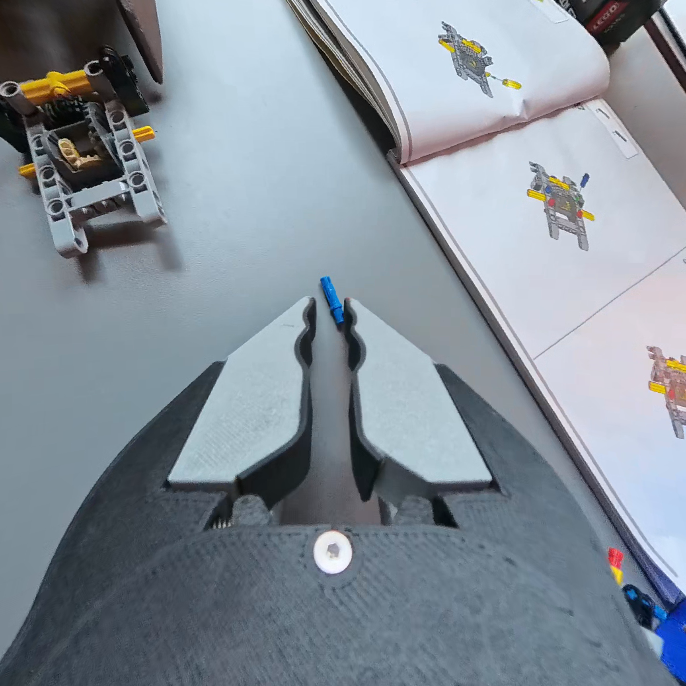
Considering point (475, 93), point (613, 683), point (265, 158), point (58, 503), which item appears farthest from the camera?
point (475, 93)

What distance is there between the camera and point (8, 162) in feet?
0.422

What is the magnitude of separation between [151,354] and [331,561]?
4.46 inches

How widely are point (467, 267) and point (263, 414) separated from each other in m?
0.142

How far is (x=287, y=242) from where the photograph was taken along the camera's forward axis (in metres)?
0.156

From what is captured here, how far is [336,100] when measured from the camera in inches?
7.10

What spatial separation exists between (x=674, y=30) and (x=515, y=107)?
25.6 cm

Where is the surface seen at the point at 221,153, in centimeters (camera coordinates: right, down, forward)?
(-6.2, -9.6, 15.5)

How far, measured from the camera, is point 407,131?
0.169 m

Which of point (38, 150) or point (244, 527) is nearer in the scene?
point (244, 527)

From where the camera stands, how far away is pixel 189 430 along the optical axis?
74mm

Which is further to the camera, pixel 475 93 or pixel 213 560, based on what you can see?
pixel 475 93

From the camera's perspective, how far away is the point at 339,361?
0.151 m

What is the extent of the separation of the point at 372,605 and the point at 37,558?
0.131m

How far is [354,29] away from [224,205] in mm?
135

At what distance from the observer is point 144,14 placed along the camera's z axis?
5.14 inches

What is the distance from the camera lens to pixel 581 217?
0.208 metres

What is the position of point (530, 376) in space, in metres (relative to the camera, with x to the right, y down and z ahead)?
(0.097, 0.017, 0.172)

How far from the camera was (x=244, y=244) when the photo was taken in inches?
5.89

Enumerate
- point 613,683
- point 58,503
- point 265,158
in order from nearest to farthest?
1. point 613,683
2. point 58,503
3. point 265,158

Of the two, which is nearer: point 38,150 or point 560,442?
point 38,150

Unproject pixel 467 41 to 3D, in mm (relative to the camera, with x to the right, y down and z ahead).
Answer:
(82, -201, 209)

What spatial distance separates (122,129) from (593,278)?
25.9cm
